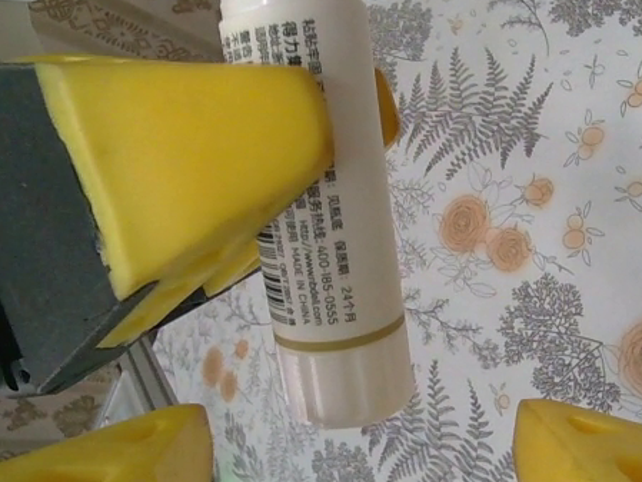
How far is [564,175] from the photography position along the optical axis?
1.055ft

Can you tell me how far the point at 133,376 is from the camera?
0.73 metres

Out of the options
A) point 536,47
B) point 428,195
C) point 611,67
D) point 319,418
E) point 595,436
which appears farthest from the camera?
point 428,195

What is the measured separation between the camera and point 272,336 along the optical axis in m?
0.52

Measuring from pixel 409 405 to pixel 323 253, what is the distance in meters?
0.31

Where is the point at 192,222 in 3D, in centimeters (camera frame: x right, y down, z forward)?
(-1.8, -0.3, 7.9)

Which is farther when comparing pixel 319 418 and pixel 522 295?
pixel 522 295

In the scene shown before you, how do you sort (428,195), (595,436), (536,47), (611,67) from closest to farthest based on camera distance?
(595,436)
(611,67)
(536,47)
(428,195)

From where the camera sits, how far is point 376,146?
3.65 inches

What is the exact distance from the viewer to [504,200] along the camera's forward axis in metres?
0.35

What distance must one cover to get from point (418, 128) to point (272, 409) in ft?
0.89

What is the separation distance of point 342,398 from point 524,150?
293 millimetres

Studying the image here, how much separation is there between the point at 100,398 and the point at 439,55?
65.0cm

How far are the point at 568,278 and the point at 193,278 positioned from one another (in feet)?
0.87

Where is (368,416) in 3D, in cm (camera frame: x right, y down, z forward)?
(0.8, 3.1, 9.8)

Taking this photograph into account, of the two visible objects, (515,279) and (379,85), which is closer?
(379,85)

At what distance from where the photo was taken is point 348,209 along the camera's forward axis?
9.0 cm

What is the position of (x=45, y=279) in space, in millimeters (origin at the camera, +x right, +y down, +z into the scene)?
(-43, 6, 90)

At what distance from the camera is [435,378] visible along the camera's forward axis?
0.36 meters

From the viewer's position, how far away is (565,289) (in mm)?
307

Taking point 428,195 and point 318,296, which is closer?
point 318,296

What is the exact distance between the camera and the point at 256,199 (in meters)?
0.08

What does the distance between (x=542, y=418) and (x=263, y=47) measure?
69 mm
